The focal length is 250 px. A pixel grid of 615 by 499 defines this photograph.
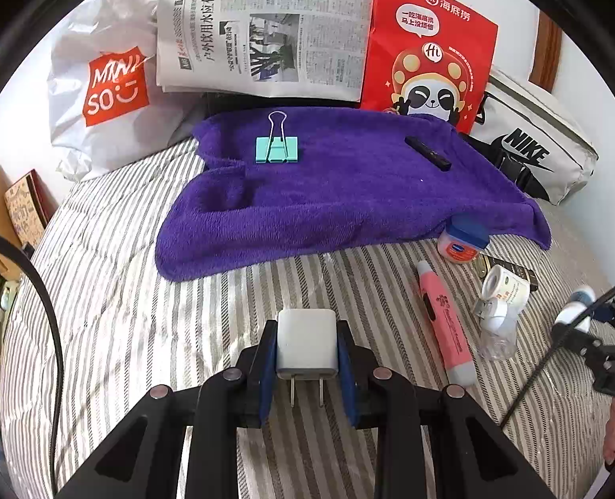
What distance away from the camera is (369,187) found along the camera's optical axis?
0.212 metres

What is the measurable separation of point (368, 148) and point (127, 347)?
0.981 ft

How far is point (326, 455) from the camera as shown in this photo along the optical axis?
0.082 metres

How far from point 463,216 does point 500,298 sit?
0.211 ft

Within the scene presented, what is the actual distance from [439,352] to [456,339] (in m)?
0.013

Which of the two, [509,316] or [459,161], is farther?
[459,161]

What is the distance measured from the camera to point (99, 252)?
152 millimetres

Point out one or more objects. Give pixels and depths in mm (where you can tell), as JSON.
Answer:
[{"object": "white Nike pouch", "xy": [541, 149]}, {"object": "folded newspaper", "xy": [262, 45]}, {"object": "white paper roll", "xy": [505, 286], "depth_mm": 125}, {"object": "small white plastic plug adapter", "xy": [306, 345], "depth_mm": 94}, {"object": "short black stick", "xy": [427, 153], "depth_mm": 269}, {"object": "red panda-print bag", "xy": [429, 61]}]

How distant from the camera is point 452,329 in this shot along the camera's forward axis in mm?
117

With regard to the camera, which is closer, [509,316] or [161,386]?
[161,386]

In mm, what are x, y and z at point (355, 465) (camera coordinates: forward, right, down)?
(79, 23, 99)

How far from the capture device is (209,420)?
0.049 meters

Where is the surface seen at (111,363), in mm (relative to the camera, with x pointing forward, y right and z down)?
(98, -116, 65)

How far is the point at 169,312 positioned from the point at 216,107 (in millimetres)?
274

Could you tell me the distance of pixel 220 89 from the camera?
197mm

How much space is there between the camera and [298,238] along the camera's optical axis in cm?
14.3

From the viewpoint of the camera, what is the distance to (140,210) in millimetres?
185

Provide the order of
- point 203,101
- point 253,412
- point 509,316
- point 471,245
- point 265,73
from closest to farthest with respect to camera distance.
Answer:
point 253,412 → point 509,316 → point 471,245 → point 265,73 → point 203,101
